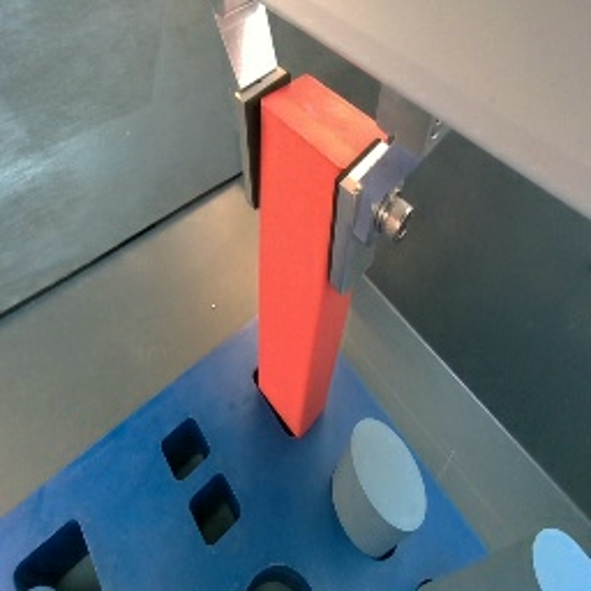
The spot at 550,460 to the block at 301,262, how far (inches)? They're about 10.5 in apart.
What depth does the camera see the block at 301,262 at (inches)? I'd say 5.4 in.
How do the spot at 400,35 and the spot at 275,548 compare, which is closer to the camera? The spot at 400,35 is closer to the camera.
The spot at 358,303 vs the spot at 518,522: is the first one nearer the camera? no
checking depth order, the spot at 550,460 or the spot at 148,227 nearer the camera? Looks like the spot at 550,460.
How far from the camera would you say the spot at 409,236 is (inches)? It's about 12.5 in away.
